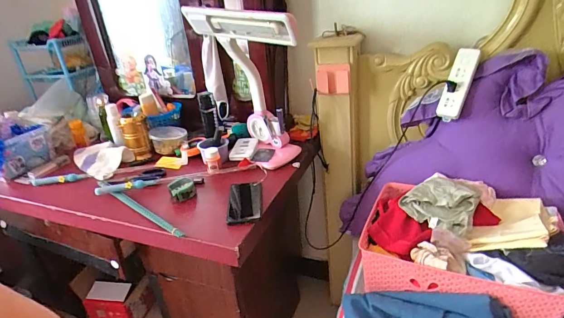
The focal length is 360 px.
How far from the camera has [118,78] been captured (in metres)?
1.373

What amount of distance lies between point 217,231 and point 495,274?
565 mm

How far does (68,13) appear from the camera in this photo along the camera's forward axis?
1.375 metres

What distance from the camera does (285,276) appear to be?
1.594 m

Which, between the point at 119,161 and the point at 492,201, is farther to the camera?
the point at 119,161

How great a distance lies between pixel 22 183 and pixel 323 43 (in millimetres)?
962

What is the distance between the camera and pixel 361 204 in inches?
44.04

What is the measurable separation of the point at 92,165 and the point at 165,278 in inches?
15.97

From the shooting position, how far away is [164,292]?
1.062 meters

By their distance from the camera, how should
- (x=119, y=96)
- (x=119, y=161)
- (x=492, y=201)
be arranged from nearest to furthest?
(x=492, y=201)
(x=119, y=161)
(x=119, y=96)

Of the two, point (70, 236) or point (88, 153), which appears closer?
point (70, 236)

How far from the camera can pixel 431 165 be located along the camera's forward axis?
1001 mm

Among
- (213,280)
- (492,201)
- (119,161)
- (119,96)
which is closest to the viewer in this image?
(492,201)

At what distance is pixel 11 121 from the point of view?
45.17 inches

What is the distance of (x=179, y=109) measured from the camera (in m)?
1.228

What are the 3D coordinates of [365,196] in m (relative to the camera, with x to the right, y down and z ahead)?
(0.262, 0.116, 1.113)

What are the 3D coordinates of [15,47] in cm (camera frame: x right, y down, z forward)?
(-107.2, -44.9, 143.1)

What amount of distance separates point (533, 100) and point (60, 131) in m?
1.425

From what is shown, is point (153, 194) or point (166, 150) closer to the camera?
point (153, 194)

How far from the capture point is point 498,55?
2.857 feet

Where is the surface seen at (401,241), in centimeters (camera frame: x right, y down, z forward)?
(26.3, 18.3, 78.5)

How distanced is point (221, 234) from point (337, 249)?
2.808ft

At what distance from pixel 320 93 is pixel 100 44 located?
0.900 meters
